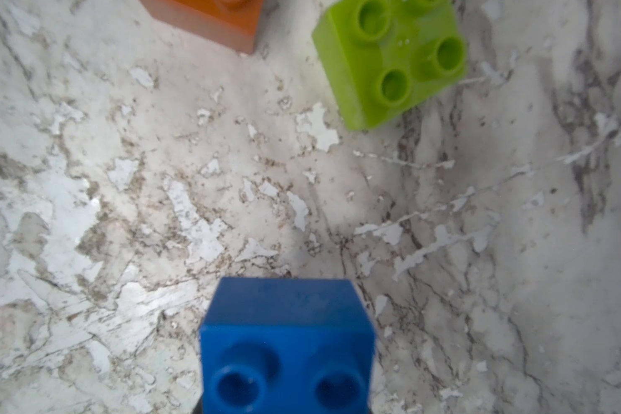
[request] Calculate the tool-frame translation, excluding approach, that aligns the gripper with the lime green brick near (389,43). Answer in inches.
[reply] Right 1.2 in, up 3.8 in
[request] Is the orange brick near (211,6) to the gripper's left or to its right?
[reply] Left
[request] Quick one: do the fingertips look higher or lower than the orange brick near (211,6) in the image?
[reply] Lower
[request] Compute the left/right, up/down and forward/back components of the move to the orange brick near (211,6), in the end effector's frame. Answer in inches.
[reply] Left 0.6 in, up 4.0 in, forward 0.9 in
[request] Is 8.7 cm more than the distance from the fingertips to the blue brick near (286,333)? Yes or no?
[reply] Yes
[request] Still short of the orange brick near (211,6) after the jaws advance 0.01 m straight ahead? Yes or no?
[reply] Yes
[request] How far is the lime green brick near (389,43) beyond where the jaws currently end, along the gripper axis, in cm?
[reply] Approx. 2.7 cm
